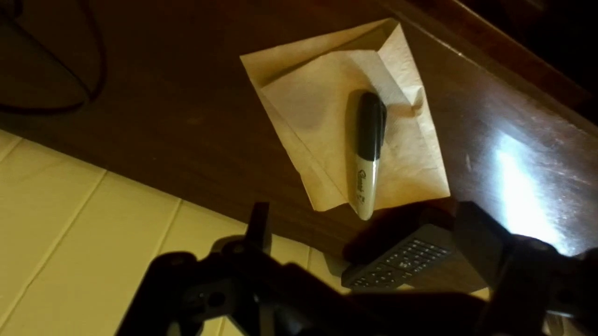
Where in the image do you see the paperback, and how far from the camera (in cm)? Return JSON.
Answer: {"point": null, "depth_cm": null}
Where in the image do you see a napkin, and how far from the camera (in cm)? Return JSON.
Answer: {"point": [303, 102], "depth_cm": 23.8}
